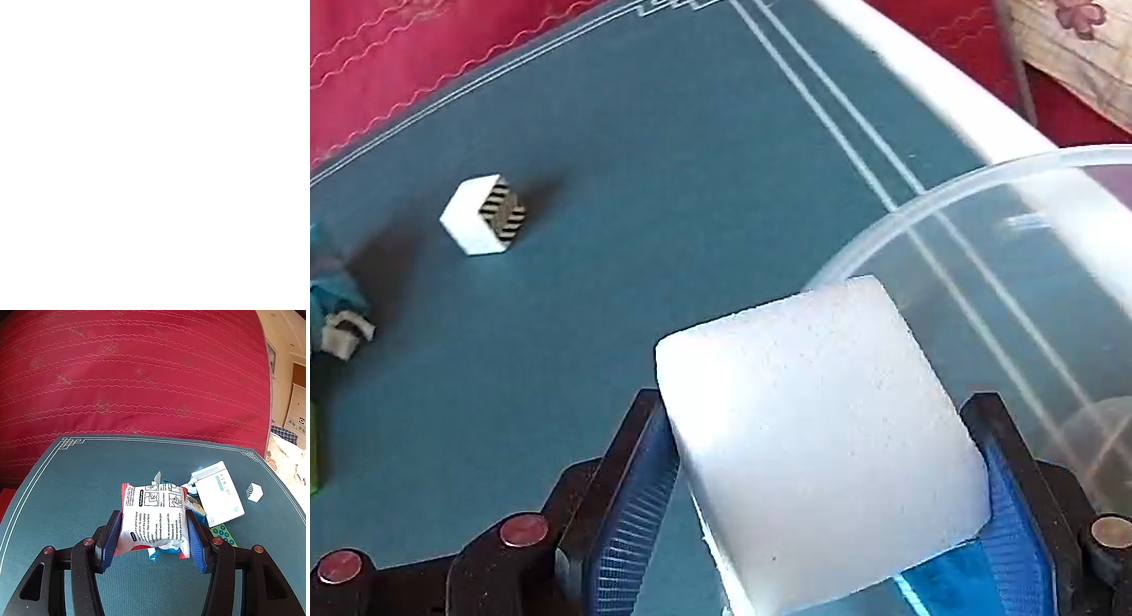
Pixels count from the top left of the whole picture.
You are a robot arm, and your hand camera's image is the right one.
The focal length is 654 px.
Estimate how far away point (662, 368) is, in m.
0.114
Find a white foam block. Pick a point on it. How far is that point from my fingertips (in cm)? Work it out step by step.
Where the fingertips would meet: at (820, 415), depth ~ 12.9 cm
White foam block: at (825, 439), depth ~ 10.4 cm
Forward = object depth - fingertip depth = 10.4 - 12.9 = -2.5 cm
Right of the fingertips ~ 0.1 cm
Down from the fingertips ~ -0.3 cm
Distance = sqrt(forward**2 + right**2 + down**2) = sqrt((-2.5)**2 + 0.1**2 + (-0.3)**2) = 2.5 cm
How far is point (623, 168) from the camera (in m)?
0.348
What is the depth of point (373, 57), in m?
0.568
